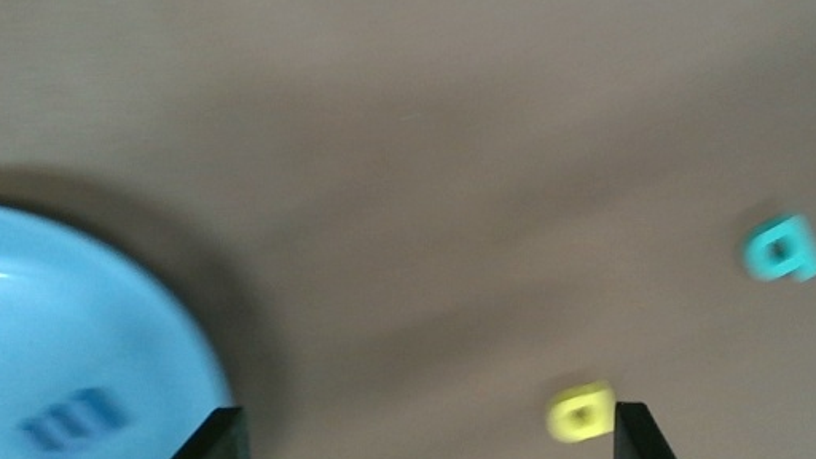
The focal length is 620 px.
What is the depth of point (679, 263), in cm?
27.0
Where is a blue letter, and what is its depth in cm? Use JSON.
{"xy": [781, 247], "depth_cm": 26.9}
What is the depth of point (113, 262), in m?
0.233
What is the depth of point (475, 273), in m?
0.266
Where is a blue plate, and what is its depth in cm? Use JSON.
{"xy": [91, 375], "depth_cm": 26.4}
